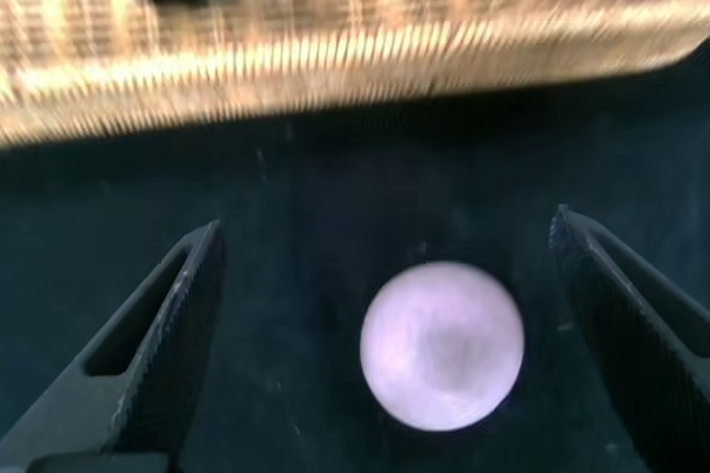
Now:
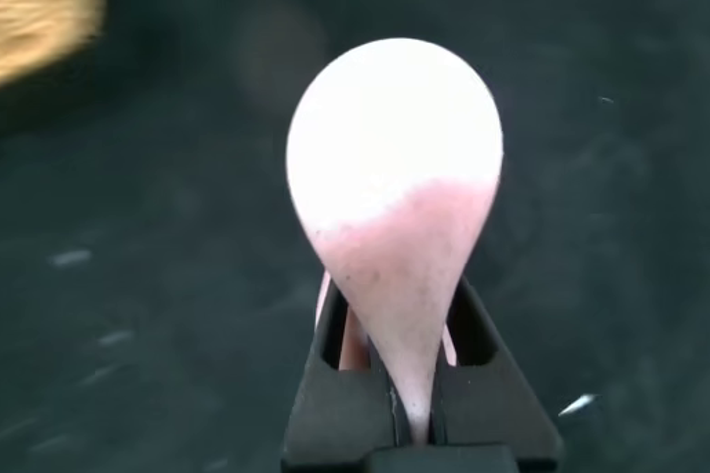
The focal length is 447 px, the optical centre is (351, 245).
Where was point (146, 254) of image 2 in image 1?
[640, 248]
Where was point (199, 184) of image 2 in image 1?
[702, 207]
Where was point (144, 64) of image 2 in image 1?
[705, 97]
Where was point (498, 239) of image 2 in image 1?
out of view
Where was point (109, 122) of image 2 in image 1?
[661, 134]
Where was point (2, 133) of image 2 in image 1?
[585, 115]
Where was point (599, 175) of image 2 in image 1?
out of view
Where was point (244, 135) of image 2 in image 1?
out of view
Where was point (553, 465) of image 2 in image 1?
on the gripper
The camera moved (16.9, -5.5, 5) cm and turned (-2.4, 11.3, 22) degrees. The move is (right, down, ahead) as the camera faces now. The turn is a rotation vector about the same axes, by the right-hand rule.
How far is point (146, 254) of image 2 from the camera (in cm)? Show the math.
In image 1: (640, 248)
Lens distortion: small
Without the rotation = (640, 248) rotated by (2.4, -11.3, -22) degrees = (510, 147)
Parallax in x = 510 - 146 = 364 px
Pixels from centre = 510 - 351 = 159 px
Depth = (focal length * move right - pixels from centre * move ahead) / parallax = (447 * 16.9 - 159 * 5) / 364 = (7554.3 - 795) / 364 = 6759.3 / 364 = 18.6 cm
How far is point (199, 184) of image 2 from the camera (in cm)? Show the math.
In image 1: (702, 207)
Lens distortion: small
Without the rotation = (702, 207) rotated by (2.4, -11.3, -22) degrees = (544, 94)
Parallax in x = 544 - 199 = 345 px
Pixels from centre = 544 - 351 = 193 px
Depth = (focal length * move right - pixels from centre * move ahead) / parallax = (447 * 16.9 - 193 * 5) / 345 = (7554.3 - 965) / 345 = 6589.3 / 345 = 19.1 cm
